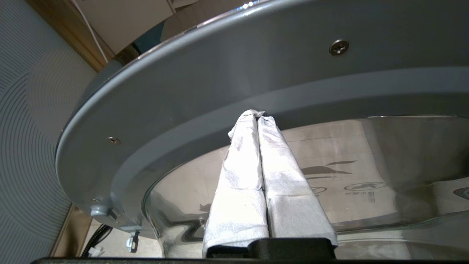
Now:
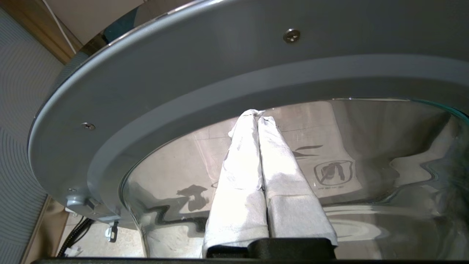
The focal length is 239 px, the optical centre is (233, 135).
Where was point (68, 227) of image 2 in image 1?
[93, 227]
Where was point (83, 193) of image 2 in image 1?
[106, 203]
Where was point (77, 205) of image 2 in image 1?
[100, 216]
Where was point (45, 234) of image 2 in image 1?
[71, 233]
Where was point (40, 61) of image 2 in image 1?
[75, 68]
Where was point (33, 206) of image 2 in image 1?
[62, 205]
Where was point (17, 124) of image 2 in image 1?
[52, 126]
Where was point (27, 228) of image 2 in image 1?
[56, 226]
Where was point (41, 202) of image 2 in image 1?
[69, 202]
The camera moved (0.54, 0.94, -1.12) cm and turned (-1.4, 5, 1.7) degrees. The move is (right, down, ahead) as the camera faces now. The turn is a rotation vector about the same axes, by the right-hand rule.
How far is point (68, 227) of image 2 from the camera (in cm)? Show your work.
Match in image 1: (93, 227)
Lens distortion: small
Without the rotation = (93, 227) rotated by (1.4, -5, -1.7) degrees = (68, 230)
Disparity in y = 230 - 227 = 3 px, too small to triangulate
Depth by eye ≈ 103.7 cm
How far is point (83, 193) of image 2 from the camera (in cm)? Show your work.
Match in image 1: (106, 203)
Lens distortion: small
Without the rotation = (106, 203) rotated by (1.4, -5, -1.7) degrees = (81, 204)
Disparity in y = 204 - 193 = 11 px
Pixels from centre = 204 - 135 = 69 px
Depth = (focal length · move down - pixels from centre · move ahead) / disparity = (239 · 0.94 - 69 · (-1.12)) / 11 = (224.66 - (-77.28)) / 11 = 301.94 / 11 = 27.4 cm
